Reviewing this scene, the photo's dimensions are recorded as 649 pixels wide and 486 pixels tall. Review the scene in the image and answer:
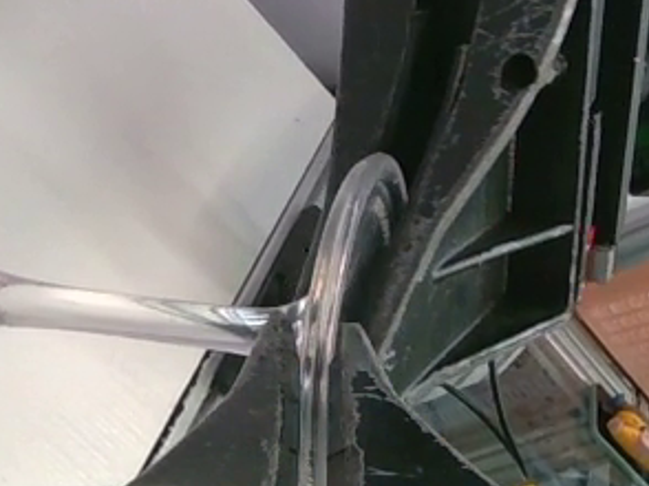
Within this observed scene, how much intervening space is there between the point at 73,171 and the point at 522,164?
0.388 meters

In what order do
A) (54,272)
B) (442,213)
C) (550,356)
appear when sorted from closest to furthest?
(442,213), (54,272), (550,356)

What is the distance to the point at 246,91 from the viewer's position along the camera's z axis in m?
0.706

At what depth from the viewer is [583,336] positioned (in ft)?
3.215

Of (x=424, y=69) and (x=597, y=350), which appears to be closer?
(x=424, y=69)

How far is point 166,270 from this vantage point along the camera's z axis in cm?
56.0

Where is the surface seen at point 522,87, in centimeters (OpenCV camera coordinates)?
(4.2, -3.3, 18.1)

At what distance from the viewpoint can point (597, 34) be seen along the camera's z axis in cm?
19.6

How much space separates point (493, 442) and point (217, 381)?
300 mm

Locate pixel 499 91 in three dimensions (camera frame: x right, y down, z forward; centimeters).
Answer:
(3.7, -3.2, 18.0)

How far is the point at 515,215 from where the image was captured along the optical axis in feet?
0.685

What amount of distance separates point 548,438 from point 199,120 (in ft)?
1.546

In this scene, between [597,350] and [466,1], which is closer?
[466,1]

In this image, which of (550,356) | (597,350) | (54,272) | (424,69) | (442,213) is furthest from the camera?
(597,350)

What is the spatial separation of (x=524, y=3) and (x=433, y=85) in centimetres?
2.8

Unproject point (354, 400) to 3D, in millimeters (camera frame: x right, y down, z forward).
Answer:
(4, 20, 107)

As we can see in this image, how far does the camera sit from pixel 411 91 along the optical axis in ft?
0.629

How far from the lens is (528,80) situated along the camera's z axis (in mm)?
181

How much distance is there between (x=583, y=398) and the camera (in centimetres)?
92.8

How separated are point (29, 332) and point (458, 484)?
16.63 inches

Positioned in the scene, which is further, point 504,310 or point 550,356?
point 550,356

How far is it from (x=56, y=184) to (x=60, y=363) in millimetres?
114

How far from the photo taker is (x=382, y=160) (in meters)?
0.178
